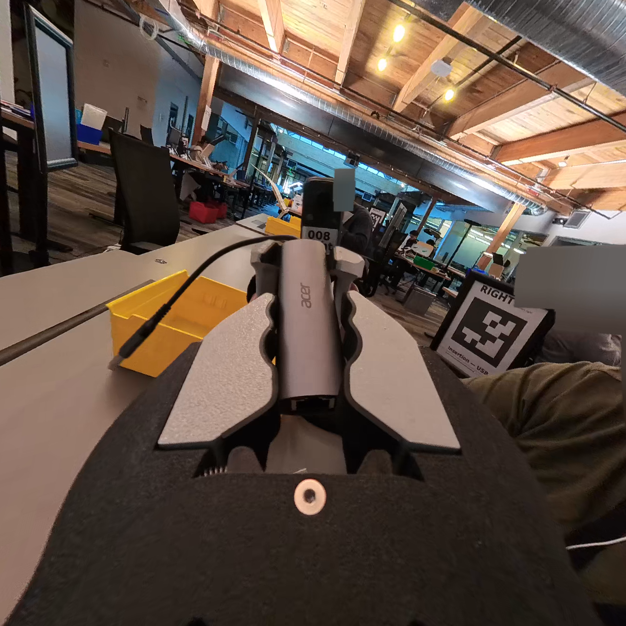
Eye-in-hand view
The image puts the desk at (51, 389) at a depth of 0.32 m.
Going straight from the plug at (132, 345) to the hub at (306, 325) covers 0.19 m.
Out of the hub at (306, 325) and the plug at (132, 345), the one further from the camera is the plug.
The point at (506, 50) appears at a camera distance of 3.17 m.
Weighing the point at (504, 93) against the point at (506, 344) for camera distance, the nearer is the point at (506, 344).
